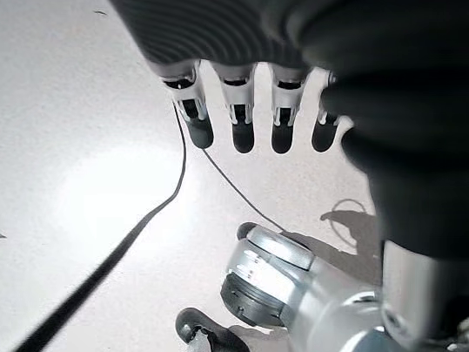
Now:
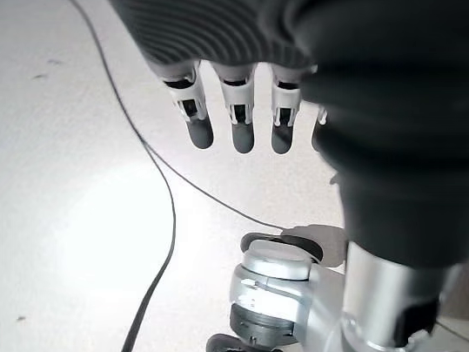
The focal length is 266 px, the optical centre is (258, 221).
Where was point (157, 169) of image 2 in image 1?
[180, 134]
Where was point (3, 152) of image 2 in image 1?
[38, 72]
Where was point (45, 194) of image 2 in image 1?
[65, 125]
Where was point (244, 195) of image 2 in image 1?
[256, 184]
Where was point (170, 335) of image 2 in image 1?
[142, 297]
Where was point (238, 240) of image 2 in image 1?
[237, 226]
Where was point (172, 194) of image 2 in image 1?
[187, 162]
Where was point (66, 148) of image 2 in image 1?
[99, 87]
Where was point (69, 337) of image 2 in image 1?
[42, 270]
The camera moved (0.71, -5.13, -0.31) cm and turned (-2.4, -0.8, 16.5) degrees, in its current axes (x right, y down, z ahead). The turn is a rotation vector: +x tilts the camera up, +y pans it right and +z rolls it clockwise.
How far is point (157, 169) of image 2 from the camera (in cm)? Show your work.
Same point in image 1: (180, 134)
Lens distortion: small
Without the rotation = (180, 134) rotated by (2.4, 0.8, -16.5) degrees = (160, 148)
Disparity in y = 148 - 169 = -21 px
Pixels from centre = 148 - 221 = -73 px
Depth = (focal length * move down - pixels from centre * move ahead) / disparity = (266 * (-5.13) - (-73) * (-0.31)) / (-21) = (-1364.58 - 22.63) / (-21) = -1387.21 / (-21) = 66.1 cm
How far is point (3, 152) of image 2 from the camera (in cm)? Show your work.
Same point in image 1: (38, 72)
Lens distortion: too large to triangulate
Estimated depth ~ 62.6 cm
